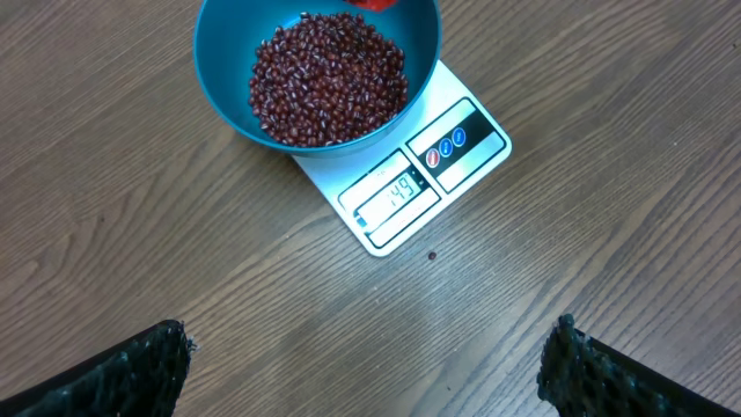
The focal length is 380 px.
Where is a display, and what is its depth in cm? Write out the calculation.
Position in the image: (402, 190)
Opposite edges: (364, 220), (414, 180)
Size in the image = √((414 - 364)² + (220 - 180)²) = 64 px
Actual size ≈ 5.2 cm
Depth = focal length · actual size / size in the image = 380 · 5.2 / 64 = 30.9 cm
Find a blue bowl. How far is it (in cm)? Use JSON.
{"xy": [237, 22], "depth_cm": 28.9}
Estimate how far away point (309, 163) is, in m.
0.313
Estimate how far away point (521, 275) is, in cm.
30.7
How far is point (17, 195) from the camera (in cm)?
34.8
